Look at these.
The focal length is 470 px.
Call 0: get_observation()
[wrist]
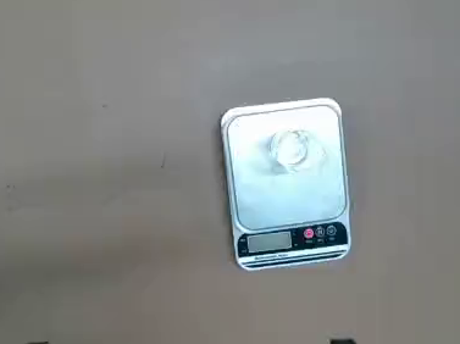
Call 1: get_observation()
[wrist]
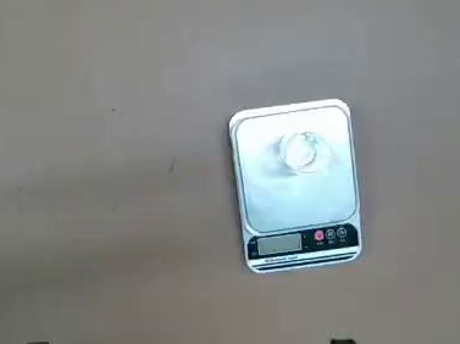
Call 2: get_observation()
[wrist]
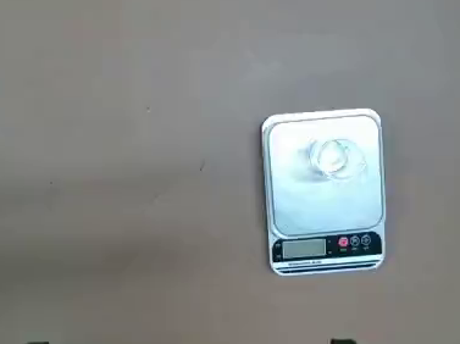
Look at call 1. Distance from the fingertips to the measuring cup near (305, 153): 42.7 cm.
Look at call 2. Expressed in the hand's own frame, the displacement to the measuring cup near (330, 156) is 13.7 cm to the right, 3.2 cm up and 41.8 cm forward.
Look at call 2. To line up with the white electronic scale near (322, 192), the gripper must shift right.
